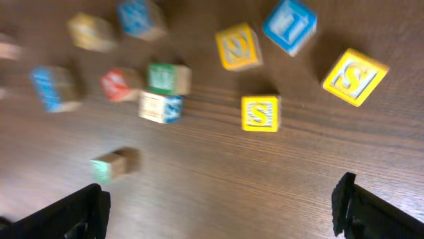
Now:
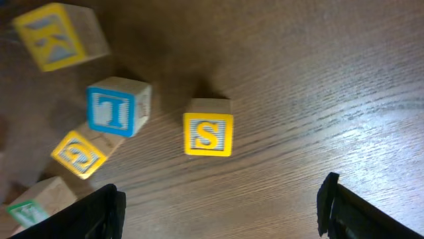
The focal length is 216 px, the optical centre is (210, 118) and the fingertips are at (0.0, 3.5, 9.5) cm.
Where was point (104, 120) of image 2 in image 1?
[278, 30]
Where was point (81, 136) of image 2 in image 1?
[249, 35]
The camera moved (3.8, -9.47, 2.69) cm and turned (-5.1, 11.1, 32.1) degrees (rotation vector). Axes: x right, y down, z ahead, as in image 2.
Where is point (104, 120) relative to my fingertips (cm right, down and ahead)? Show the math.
Match in image 1: (278, 30)
Lens distortion: small
Without the rotation = (278, 30) rotated by (5.1, -11.1, -32.1) degrees = (175, -3)
Parallax in y = -3 - 120 = -123 px
Pixels from centre = -3 - 118 = -121 px
Depth = (focal length * move down - pixels from centre * move ahead) / parallax = (216 * (-9.47) - (-121) * 2.69) / (-123) = (-2045.52 - (-325.49)) / (-123) = -1720.03 / (-123) = 14.0 cm
Right of the camera = (x - centre x) * depth / focal length = (104 - 210) * 14.0 / 216 = -6.9 cm
Down from the camera = (y - centre y) * depth / focal length = (120 - 118) * 14.0 / 216 = 0.1 cm
From the fingertips = (right, down, depth) - fingertips = (-6.9, 0.1, 14.0) - (0.0, 3.5, 9.5) = (-6.9, -3.4, 4.5) cm
Would the fingertips close on that exact spot? no
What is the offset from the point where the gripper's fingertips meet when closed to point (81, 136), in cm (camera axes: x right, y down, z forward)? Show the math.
Match in image 1: (249, 35)
Lens distortion: small
Without the rotation = (249, 35) rotated by (5.1, -11.1, -32.1) degrees = (152, 16)
Parallax in y = 16 - 136 = -120 px
Pixels from centre = 16 - 118 = -102 px
Depth = (focal length * move down - pixels from centre * move ahead) / parallax = (216 * (-9.47) - (-102) * 2.69) / (-120) = (-2045.52 - (-274.38)) / (-120) = -1771.14 / (-120) = 14.8 cm
Right of the camera = (x - centre x) * depth / focal length = (81 - 210) * 14.8 / 216 = -8.8 cm
Down from the camera = (y - centre y) * depth / focal length = (136 - 118) * 14.8 / 216 = 1.2 cm
From the fingertips = (right, down, depth) - fingertips = (-8.8, 1.2, 14.8) - (0.0, 3.5, 9.5) = (-8.8, -2.3, 5.3) cm
Would the fingertips close on that exact spot? no
